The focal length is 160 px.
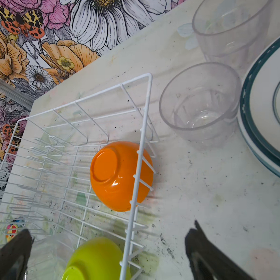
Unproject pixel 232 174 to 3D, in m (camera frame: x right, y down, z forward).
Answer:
(0.117, 0.044, 0.235)

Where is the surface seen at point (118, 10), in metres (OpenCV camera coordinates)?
(-0.064, -0.328, 0.440)

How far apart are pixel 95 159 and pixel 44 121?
47.4 cm

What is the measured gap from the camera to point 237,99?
179 mm

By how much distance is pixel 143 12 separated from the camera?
451mm

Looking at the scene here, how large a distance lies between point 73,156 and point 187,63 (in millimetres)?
336

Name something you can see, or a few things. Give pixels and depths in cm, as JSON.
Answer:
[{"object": "orange bowl", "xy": [118, 175], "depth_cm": 22.2}]

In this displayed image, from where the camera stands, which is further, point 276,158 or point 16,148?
point 16,148

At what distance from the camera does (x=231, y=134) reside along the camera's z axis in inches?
9.88

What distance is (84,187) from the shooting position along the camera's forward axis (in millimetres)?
346

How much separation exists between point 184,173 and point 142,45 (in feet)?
1.107

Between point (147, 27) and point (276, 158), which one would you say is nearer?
point (276, 158)

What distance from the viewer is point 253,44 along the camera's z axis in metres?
0.240

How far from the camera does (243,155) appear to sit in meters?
0.239

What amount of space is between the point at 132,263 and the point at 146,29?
505 mm

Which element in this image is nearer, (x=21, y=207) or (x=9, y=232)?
(x=9, y=232)

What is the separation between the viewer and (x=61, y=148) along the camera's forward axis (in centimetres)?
45.1

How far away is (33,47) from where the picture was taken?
0.511 metres
